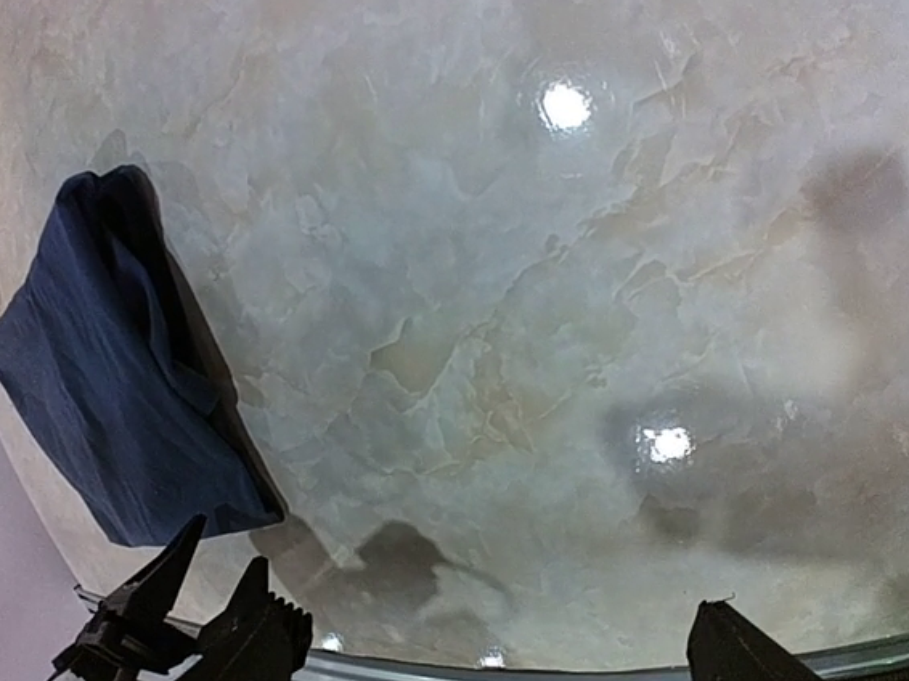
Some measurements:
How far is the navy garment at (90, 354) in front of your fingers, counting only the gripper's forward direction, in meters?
0.196m

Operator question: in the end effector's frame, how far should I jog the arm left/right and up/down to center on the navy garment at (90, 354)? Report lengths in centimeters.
24.5cm left; 2.7cm down

